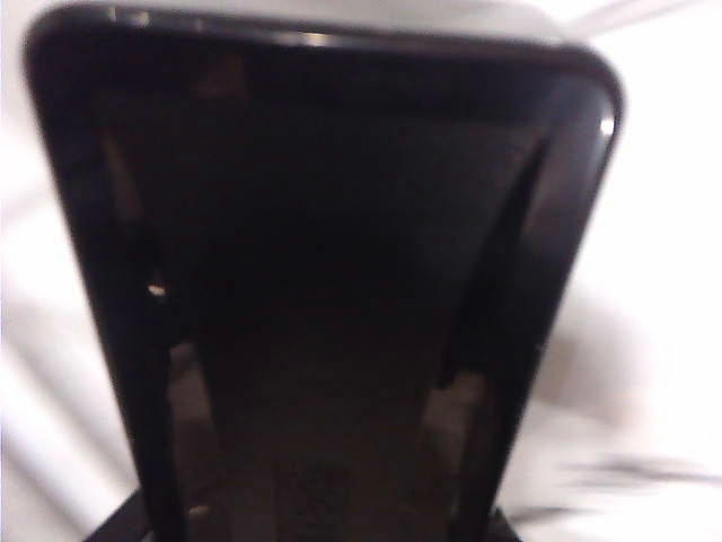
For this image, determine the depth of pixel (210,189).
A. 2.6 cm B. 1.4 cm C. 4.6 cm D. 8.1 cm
D
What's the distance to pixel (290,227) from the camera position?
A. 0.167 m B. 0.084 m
B
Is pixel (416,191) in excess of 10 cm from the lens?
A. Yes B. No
B
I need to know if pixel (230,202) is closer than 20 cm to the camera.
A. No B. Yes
B
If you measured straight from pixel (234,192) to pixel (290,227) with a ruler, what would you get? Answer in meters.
0.010 m
